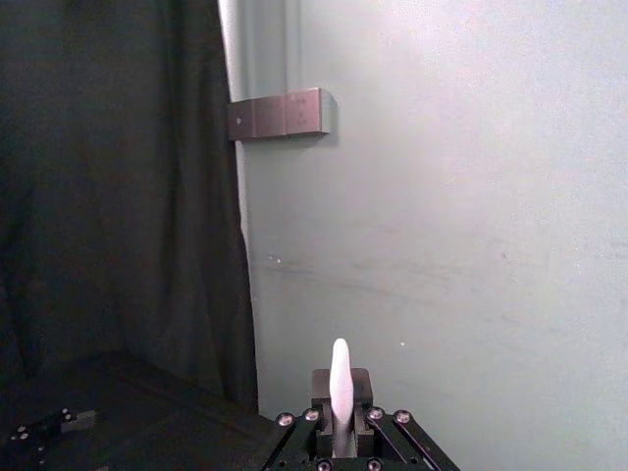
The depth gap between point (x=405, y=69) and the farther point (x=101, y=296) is 6 in.
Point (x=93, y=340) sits 34 in from the camera.
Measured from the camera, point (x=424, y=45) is 27 in away.
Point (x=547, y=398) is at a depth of 27 in.
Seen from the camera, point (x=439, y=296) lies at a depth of 30 in.
